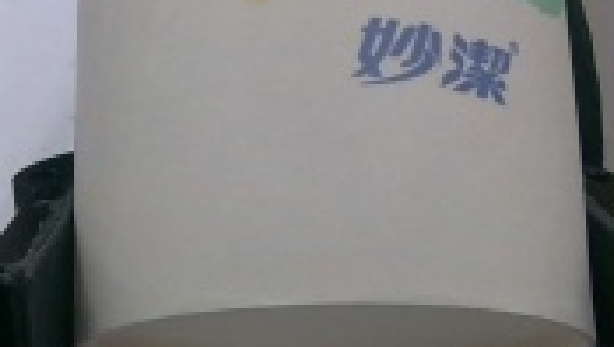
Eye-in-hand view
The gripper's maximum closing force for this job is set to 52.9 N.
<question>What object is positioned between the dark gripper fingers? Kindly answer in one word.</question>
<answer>Cup</answer>
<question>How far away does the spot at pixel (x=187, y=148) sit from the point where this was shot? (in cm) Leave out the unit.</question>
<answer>7.1</answer>
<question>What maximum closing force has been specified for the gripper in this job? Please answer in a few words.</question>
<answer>52.9 N maximum</answer>
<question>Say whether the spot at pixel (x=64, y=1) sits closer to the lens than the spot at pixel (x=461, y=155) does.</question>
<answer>no</answer>
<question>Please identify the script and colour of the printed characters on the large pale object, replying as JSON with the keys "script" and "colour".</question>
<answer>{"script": "Chinese", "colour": "blue"}</answer>
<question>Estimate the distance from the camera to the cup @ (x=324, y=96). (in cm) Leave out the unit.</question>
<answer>7.0</answer>
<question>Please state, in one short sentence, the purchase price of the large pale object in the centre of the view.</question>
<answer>The price cannot be determined from this photo.</answer>
